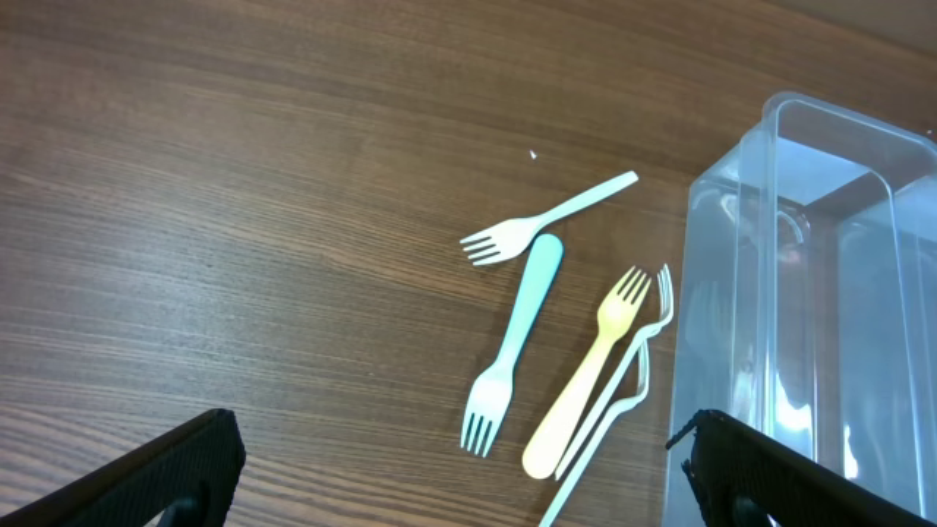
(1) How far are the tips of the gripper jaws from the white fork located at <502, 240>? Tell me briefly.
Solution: The fingertips are 0.251 meters from the white fork located at <502, 240>.
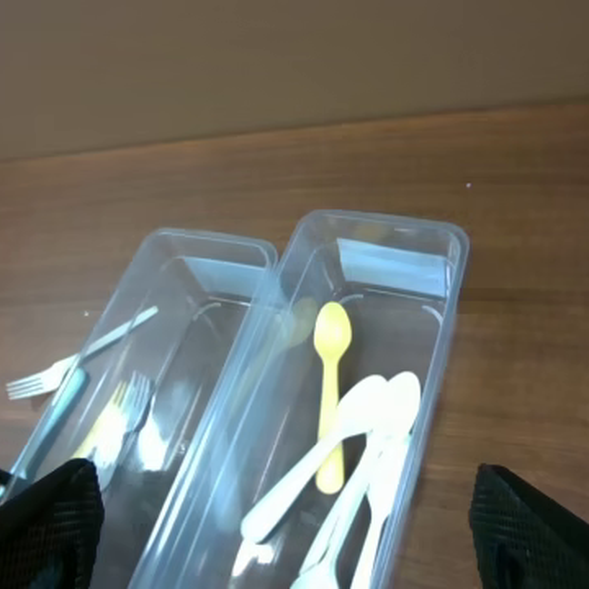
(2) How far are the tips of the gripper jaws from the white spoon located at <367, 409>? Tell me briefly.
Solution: The fingertips are 0.327 meters from the white spoon located at <367, 409>.
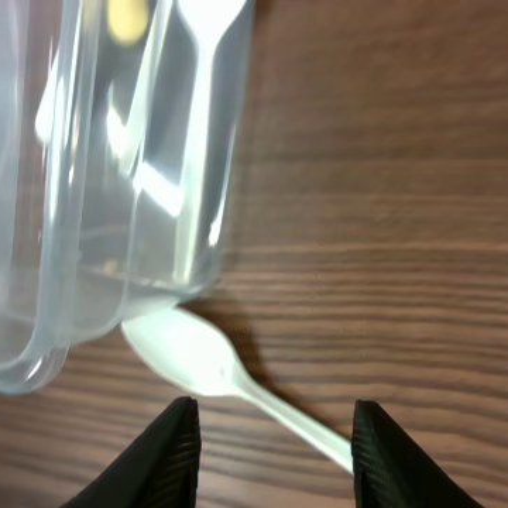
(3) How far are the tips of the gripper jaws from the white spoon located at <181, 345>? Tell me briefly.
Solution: The fingertips are 0.113 meters from the white spoon located at <181, 345>.
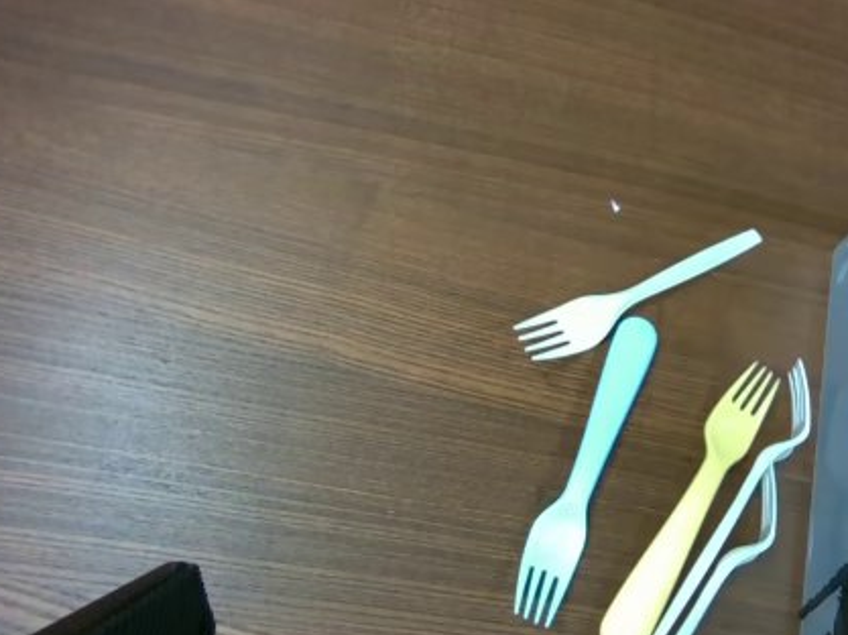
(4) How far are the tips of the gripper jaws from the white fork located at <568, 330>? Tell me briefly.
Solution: The fingertips are 0.249 meters from the white fork located at <568, 330>.
